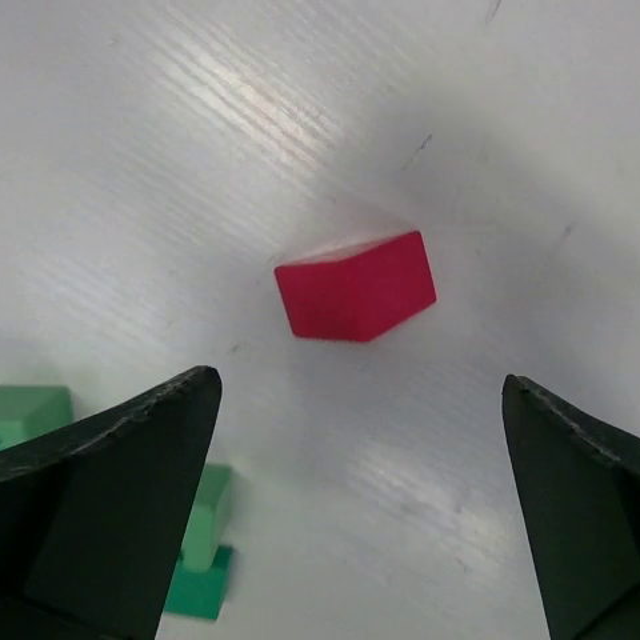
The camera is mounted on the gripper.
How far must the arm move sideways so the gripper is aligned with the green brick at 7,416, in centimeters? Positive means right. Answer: -12.5
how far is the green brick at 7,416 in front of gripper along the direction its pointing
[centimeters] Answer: 0.8
